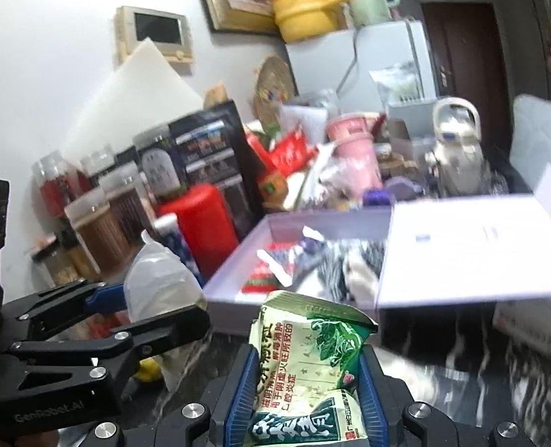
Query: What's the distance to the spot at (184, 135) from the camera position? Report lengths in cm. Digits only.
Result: 49.7
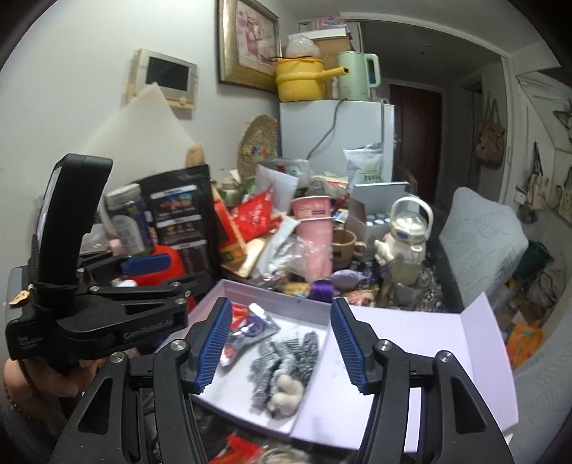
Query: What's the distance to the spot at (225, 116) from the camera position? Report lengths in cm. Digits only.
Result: 68.4
